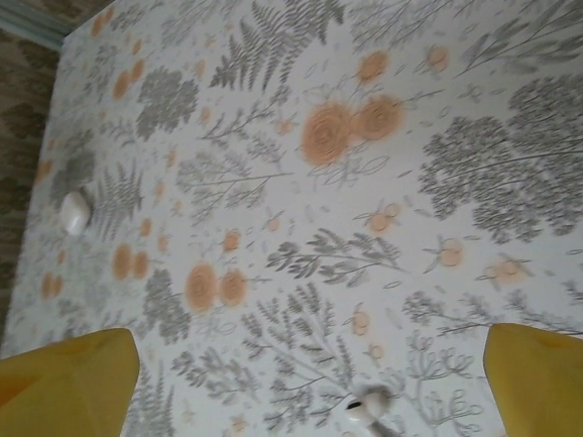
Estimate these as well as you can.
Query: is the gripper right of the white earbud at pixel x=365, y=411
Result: No.
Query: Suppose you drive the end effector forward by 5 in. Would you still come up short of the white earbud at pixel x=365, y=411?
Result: No.
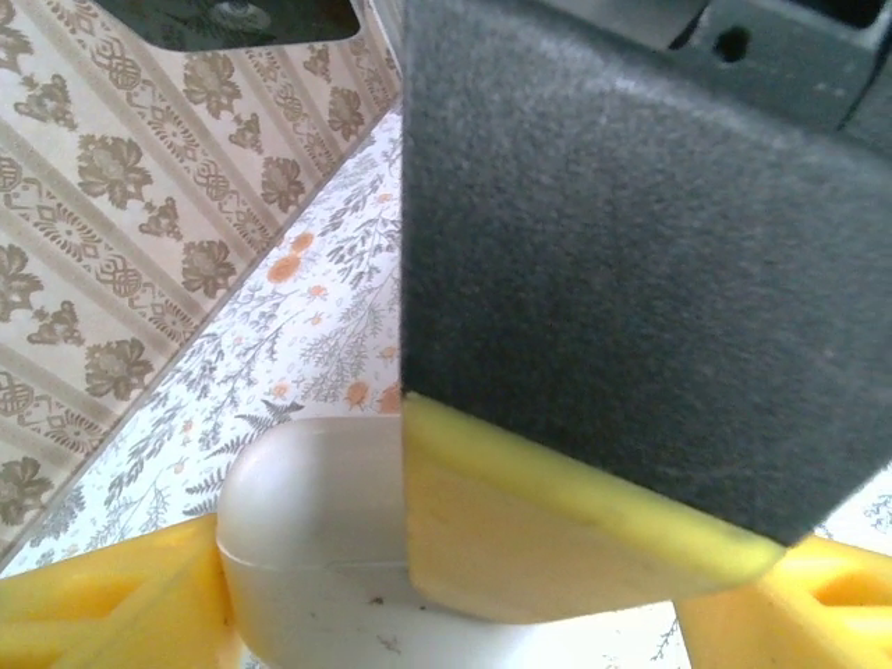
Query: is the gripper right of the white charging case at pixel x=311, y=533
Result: Yes.
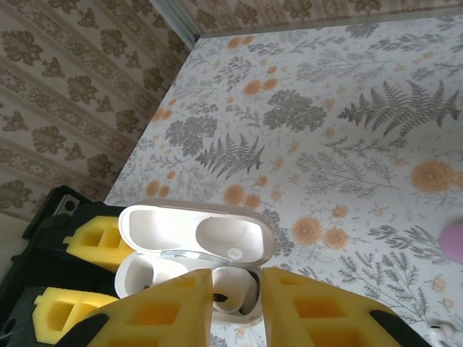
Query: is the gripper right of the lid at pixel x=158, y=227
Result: Yes.
